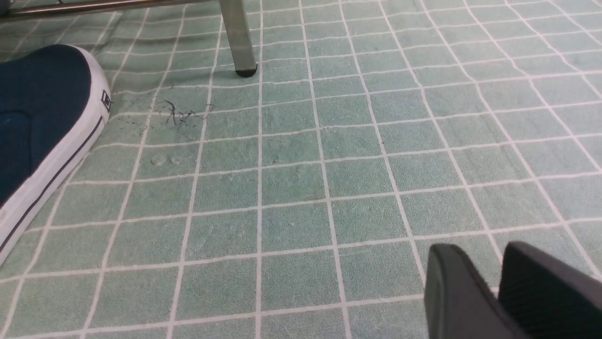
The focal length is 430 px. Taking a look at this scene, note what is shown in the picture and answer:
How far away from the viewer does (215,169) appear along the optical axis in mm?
328

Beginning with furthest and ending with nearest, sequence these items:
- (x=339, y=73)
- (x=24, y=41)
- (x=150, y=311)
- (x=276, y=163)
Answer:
1. (x=24, y=41)
2. (x=339, y=73)
3. (x=276, y=163)
4. (x=150, y=311)

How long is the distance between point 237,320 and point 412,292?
9.7 cm

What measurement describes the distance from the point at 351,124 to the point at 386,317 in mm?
172

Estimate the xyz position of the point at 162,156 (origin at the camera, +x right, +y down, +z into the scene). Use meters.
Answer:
(-0.120, -0.017, 0.348)

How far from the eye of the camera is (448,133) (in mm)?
331

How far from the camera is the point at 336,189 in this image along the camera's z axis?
0.299m

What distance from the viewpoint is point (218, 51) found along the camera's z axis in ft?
1.545

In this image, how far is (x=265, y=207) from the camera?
0.965 ft

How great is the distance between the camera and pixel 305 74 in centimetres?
41.8

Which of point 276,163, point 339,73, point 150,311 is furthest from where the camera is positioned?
point 339,73

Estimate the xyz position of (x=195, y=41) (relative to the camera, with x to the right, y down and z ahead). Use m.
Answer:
(-0.132, -0.158, 0.496)

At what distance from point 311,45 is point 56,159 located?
0.881 ft

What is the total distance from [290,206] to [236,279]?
0.063m

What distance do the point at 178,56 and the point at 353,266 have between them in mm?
337

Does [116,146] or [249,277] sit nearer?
[249,277]

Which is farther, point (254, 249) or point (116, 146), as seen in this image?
point (116, 146)

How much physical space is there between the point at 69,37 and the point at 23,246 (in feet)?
1.167

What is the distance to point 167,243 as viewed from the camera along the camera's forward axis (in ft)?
0.918

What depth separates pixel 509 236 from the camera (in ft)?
0.840

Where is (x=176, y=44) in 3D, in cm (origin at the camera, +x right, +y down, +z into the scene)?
(-15.5, -15.3, 49.6)

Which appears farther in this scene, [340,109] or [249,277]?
[340,109]

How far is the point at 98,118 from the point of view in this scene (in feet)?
1.173
